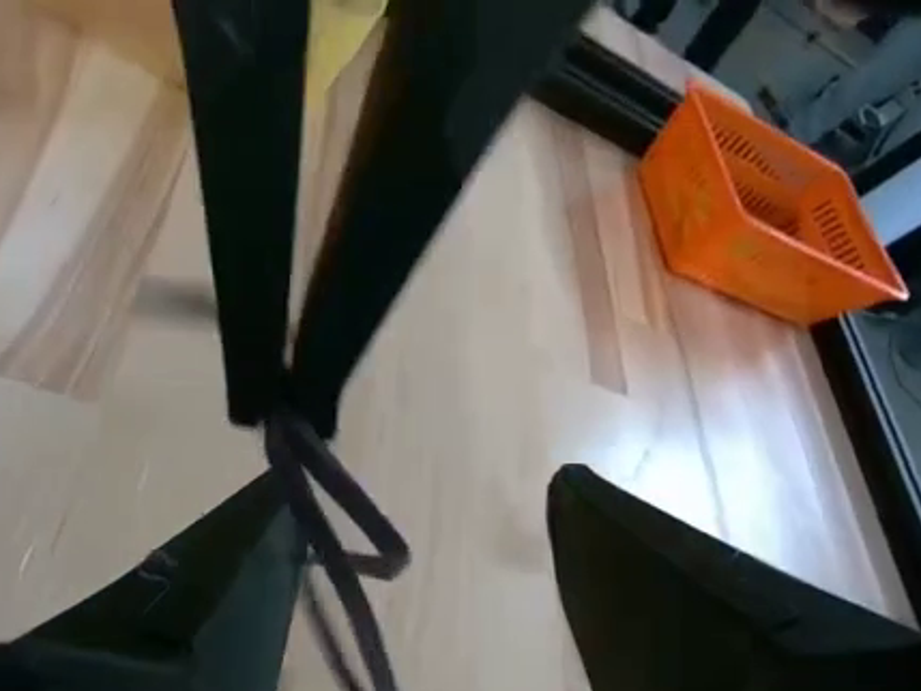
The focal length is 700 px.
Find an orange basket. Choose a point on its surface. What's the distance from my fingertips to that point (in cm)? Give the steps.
Where the fingertips would meet: at (439, 499), depth: about 10.9 cm
Orange basket: at (765, 234), depth: about 36.5 cm
Forward = object depth - fingertip depth = 36.5 - 10.9 = 25.6 cm
Right of the fingertips: about 19.6 cm
Down from the fingertips: about -9.4 cm
Straight-line distance = sqrt(forward^2 + right^2 + down^2) = sqrt(25.6^2 + 19.6^2 + (-9.4)^2) = 33.6 cm
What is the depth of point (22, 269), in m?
0.210
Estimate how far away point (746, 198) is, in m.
0.474
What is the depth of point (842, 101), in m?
3.298
